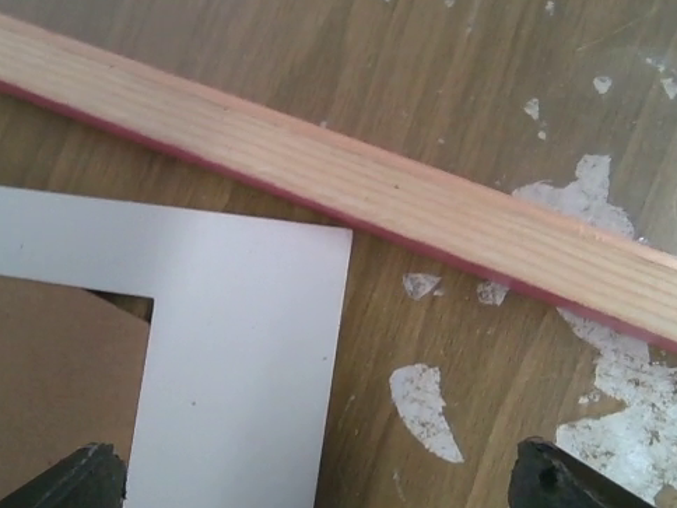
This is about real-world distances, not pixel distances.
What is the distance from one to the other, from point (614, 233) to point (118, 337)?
0.132 m

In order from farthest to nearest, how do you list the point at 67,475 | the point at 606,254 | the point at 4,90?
1. the point at 4,90
2. the point at 606,254
3. the point at 67,475

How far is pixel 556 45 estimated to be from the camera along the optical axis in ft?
0.483

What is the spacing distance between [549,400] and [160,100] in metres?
0.124

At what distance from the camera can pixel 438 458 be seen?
5.42 inches

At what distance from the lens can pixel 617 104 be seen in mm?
144

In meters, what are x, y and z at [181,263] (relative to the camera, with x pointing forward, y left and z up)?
(0.148, 0.043, -0.003)

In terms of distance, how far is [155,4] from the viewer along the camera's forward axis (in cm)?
16.2

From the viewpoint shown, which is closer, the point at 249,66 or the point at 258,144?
the point at 258,144

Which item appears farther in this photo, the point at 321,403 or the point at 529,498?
the point at 321,403

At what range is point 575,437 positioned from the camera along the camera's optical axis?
0.443ft

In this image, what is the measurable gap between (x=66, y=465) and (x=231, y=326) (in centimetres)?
6.9

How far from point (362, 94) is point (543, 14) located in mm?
51

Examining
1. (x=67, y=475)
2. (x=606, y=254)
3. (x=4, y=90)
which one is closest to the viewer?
(x=67, y=475)

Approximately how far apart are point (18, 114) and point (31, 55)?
0.025 meters

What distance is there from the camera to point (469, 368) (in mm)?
140

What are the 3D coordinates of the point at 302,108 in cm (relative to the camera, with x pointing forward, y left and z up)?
(15.3, 1.0, 4.0)

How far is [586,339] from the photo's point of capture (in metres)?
0.137

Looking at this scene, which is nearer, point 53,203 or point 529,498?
point 529,498

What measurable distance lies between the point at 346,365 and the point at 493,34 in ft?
0.314

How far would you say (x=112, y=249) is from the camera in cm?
15.0

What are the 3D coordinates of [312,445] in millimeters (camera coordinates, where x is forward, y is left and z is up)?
(139, 7, -50)

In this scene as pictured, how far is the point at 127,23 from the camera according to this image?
162 millimetres
